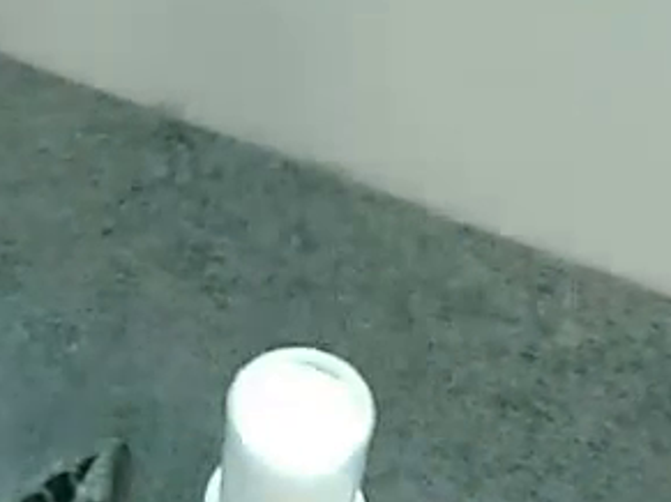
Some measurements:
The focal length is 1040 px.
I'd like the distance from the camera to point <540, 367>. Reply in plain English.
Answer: Point <540, 367> has a depth from the camera of 32.2 cm.
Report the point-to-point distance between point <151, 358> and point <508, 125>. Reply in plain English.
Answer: Measured point to point, point <151, 358> and point <508, 125> are 13.5 cm apart.
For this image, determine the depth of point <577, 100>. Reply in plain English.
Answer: Relative to the camera, point <577, 100> sits at a depth of 32.4 cm.
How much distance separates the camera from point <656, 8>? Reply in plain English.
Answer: Point <656, 8> lies at roughly 29.8 cm from the camera.
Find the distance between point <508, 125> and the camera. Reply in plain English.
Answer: The distance from the camera to point <508, 125> is 33.8 cm.
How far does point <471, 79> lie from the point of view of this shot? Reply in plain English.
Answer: From the lens, point <471, 79> is about 33.3 cm away.
